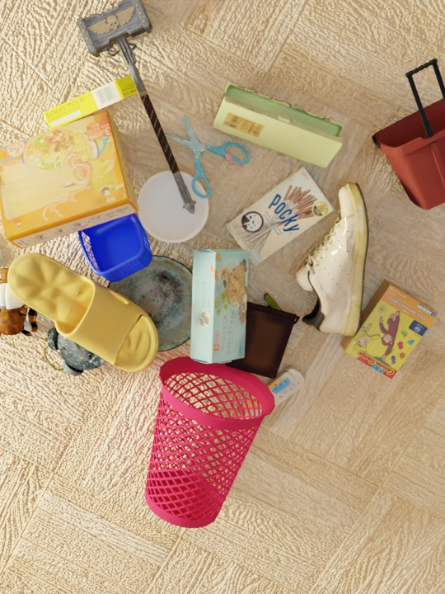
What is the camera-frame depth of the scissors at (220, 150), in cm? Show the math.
Edge pixels: (167, 135), (249, 159)
Real size across the view: about 13.0 cm
Size in the image = sqrt((249 - 167)^2 + (159 - 135)^2) = 85 px
Focal length: about 760 px
Distance = focal length * real size / size in the image = 760 * 13.0 / 85 = 116.2 cm
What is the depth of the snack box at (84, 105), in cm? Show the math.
Edge pixels: (46, 122), (134, 83)
Real size across the view: about 14.0 cm
Size in the image = sqrt((134 - 46)^2 + (122 - 83)^2) = 96 px
Distance = focal length * real size / size in the image = 760 * 14.0 / 96 = 110.8 cm
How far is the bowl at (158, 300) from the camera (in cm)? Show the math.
Edge pixels: (133, 273), (187, 340)
Real size across the view: about 13.7 cm
Size in the image = sqrt((187 - 133)^2 + (340 - 273)^2) = 86 px
Distance = focal length * real size / size in the image = 760 * 13.7 / 86 = 121.1 cm
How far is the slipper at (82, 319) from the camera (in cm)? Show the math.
Edge pixels: (9, 266), (156, 353)
Real size across the view: about 26.0 cm
Size in the image = sqrt((156 - 9)^2 + (353 - 266)^2) = 171 px
Distance = focal length * real size / size in the image = 760 * 26.0 / 171 = 115.6 cm
